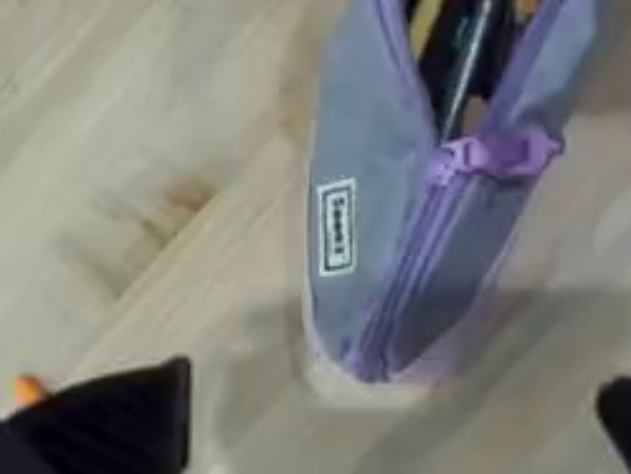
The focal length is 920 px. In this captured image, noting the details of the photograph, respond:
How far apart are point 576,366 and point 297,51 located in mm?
196

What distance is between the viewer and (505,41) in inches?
16.85

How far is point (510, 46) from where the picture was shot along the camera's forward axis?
1.401 ft

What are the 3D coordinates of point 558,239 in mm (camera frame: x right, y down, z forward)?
(109, 2, 439)

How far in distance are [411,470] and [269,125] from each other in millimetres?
177

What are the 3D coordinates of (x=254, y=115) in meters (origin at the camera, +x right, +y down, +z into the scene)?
(-0.030, -0.059, 0.458)

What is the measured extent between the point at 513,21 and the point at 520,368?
15.4cm

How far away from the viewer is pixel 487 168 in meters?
0.349

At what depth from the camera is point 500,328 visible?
43.5 centimetres

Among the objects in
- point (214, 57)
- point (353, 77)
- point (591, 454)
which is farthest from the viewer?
point (214, 57)

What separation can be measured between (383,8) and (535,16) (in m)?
0.056

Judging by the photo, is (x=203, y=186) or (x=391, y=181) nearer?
(x=391, y=181)

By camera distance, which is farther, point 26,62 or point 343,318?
point 26,62

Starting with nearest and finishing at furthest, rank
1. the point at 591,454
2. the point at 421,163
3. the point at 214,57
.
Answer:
the point at 421,163, the point at 591,454, the point at 214,57

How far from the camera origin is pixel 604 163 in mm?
443

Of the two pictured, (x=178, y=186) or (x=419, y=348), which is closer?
(x=419, y=348)

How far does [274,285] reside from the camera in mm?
445

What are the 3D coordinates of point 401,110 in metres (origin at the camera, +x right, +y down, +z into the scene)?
(0.032, -0.048, 0.364)

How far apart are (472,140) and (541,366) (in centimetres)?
13.2

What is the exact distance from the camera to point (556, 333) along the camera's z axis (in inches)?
17.06

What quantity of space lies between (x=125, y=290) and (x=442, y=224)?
0.579 ft

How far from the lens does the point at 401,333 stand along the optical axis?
37.3 cm

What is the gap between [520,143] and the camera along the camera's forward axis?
35.7 cm
